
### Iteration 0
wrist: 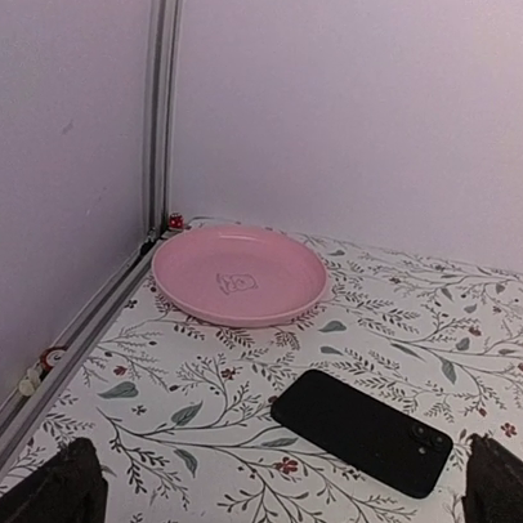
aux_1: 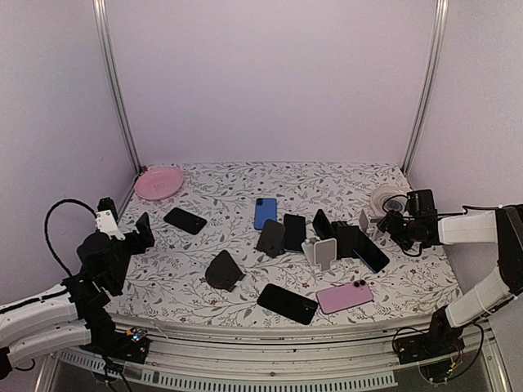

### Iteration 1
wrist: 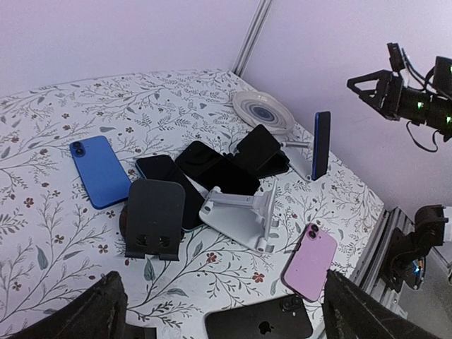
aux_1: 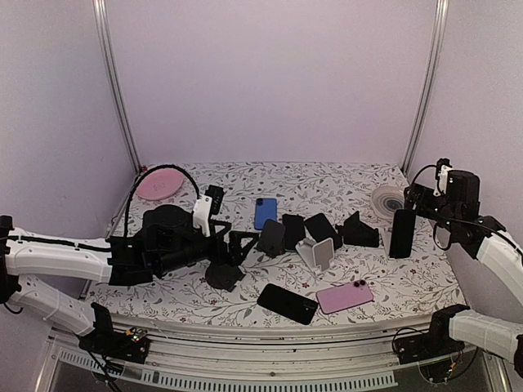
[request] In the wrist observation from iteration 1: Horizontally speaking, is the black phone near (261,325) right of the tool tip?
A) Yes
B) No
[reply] A)
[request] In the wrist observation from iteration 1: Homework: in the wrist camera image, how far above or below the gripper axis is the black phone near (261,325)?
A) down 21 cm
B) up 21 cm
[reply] A)
